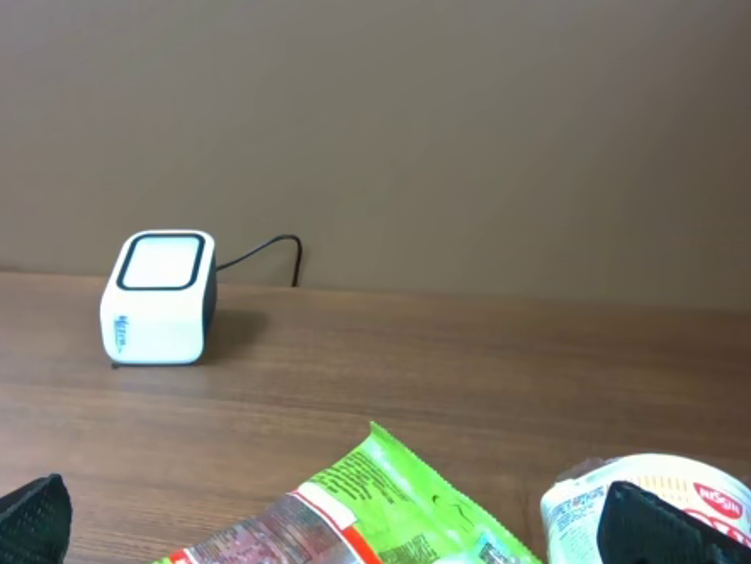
The fingertips would draw level with the white barcode scanner after a forward move of 356mm.
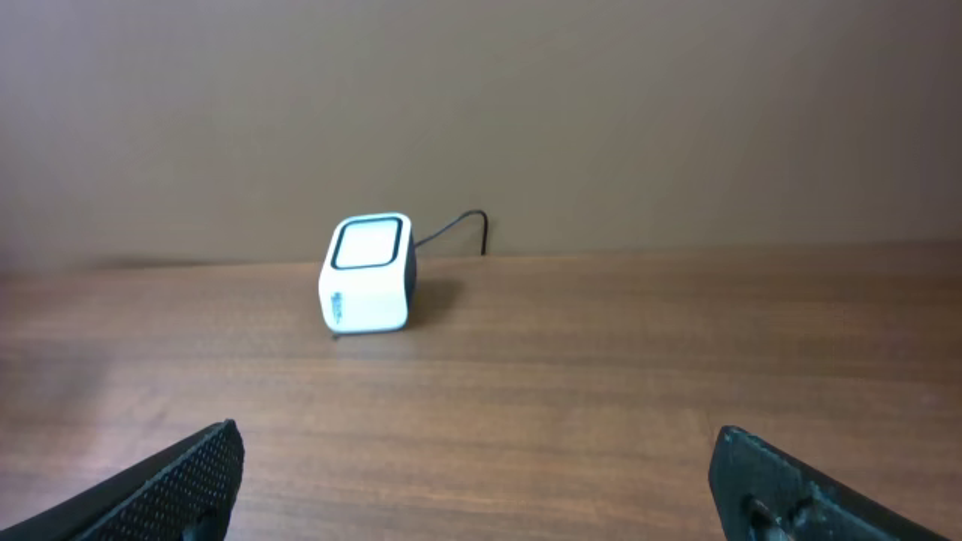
The fingertips would draw level with the white barcode scanner after a forward move of 372mm.
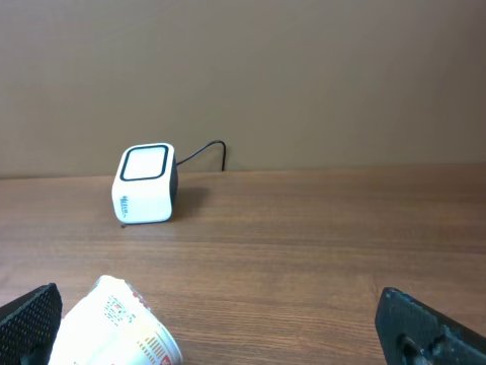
The fingertips would draw level with the white barcode scanner after a forward move of 372mm.
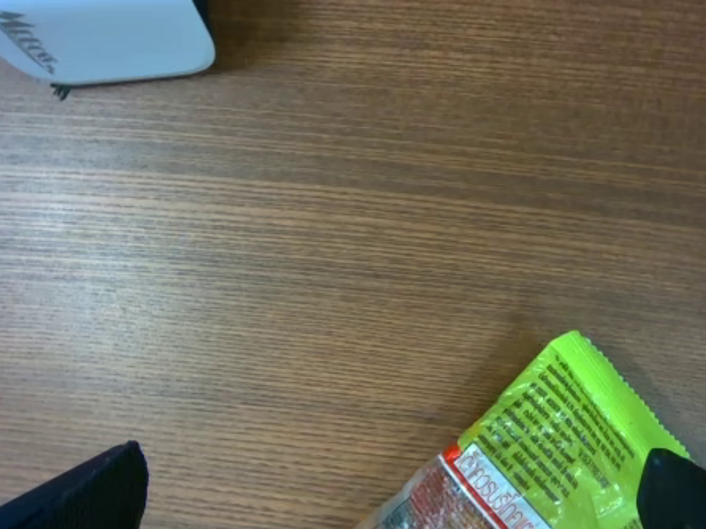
The fingertips would draw level with the white barcode scanner after a forward move of 159mm.
